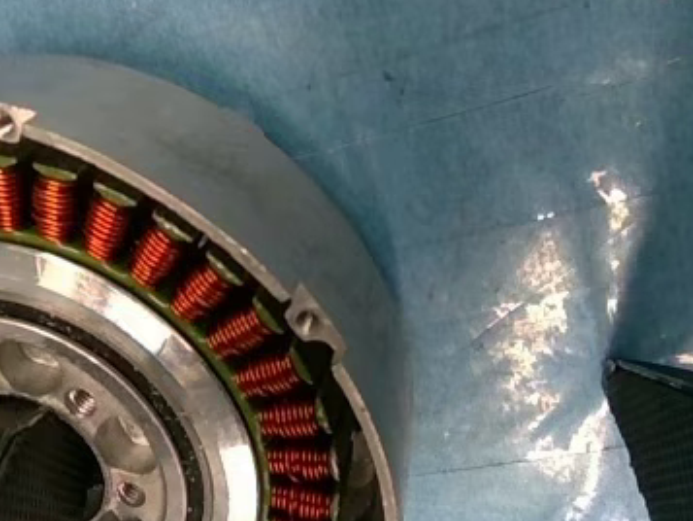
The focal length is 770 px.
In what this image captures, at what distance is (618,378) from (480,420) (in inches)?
0.83

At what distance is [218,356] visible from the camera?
0.08m

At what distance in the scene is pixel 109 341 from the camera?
79mm

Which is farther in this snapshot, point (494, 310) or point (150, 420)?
point (494, 310)

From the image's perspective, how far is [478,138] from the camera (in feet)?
0.31

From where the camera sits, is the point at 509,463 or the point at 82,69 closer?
the point at 82,69

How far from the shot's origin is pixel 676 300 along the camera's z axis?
99mm

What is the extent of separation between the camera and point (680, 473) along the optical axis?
0.09 meters

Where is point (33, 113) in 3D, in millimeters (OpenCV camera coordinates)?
(-29, -14, 70)

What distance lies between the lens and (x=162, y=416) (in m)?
0.08

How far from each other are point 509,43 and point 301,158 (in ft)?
0.09

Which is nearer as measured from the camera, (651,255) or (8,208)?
(8,208)

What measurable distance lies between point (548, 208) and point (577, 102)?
0.01 metres

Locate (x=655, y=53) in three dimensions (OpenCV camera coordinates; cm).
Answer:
(3.3, -2.2, 8.6)

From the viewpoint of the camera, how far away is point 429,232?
0.330 feet

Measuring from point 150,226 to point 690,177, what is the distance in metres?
0.06

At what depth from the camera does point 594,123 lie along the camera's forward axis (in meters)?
0.09

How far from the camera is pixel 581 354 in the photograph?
10.5 cm

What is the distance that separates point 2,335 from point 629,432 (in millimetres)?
77

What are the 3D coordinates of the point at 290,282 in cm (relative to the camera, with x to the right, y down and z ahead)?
(-0.5, 0.2, 7.3)
